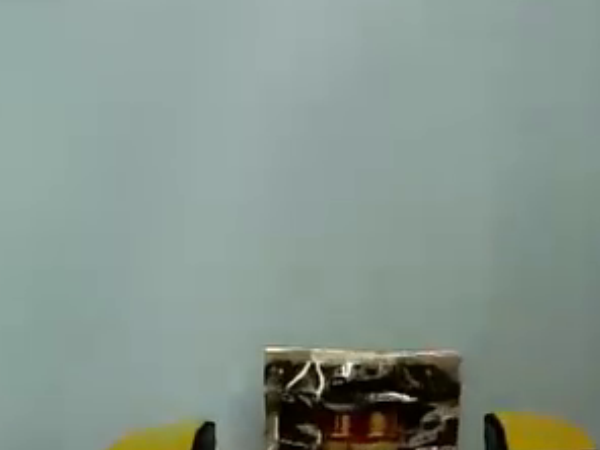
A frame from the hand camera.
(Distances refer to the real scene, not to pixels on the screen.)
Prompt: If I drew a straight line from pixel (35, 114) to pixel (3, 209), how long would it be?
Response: ~0.047 meters.

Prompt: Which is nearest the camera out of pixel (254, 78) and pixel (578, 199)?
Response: Pixel (578, 199).

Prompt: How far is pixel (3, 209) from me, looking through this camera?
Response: ~0.164 meters.

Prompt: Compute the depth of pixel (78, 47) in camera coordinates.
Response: ~0.176 meters.

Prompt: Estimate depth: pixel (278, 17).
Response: ~0.163 meters.

